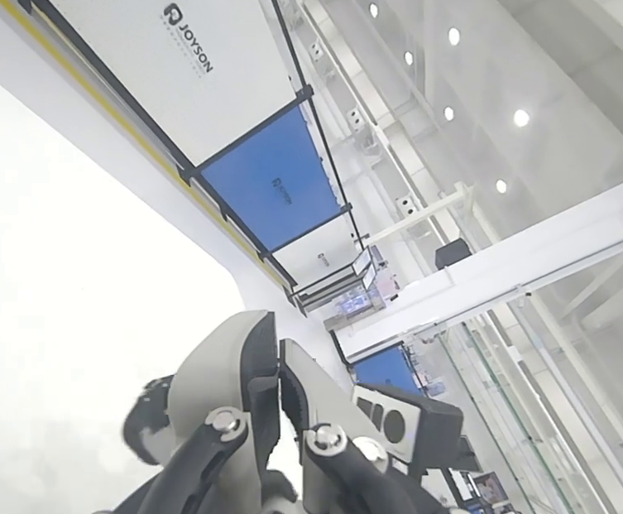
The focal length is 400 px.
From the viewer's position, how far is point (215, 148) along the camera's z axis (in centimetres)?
255.7

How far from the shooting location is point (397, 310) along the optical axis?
13.133 ft

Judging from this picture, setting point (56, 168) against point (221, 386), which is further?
point (56, 168)

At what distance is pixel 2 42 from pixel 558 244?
12.064 feet

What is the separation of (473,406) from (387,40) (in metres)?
5.069

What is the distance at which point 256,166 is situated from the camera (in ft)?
9.271

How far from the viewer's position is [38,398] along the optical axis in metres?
0.230

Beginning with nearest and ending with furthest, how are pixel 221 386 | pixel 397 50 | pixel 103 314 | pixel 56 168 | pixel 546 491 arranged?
pixel 221 386 → pixel 103 314 → pixel 56 168 → pixel 546 491 → pixel 397 50

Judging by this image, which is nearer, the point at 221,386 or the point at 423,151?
the point at 221,386

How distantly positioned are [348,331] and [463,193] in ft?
7.640

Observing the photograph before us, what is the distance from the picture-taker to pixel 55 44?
179.2 cm

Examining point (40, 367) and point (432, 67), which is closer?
point (40, 367)

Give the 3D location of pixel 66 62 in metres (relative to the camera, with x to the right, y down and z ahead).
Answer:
(-1.100, -0.861, 1.797)

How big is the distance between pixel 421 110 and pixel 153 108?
452.0 cm

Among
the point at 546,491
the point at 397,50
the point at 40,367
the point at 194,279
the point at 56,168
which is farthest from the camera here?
the point at 397,50

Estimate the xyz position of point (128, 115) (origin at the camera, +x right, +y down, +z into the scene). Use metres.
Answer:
(-1.005, -0.762, 2.185)

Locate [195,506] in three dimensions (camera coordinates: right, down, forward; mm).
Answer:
(-24, 52, 69)

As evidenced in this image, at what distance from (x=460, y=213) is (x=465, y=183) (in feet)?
1.254

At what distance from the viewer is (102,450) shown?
9.98 inches

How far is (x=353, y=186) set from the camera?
5550mm

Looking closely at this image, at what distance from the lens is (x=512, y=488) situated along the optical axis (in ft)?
15.193

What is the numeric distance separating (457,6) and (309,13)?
221.1 centimetres

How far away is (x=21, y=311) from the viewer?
25.8 cm
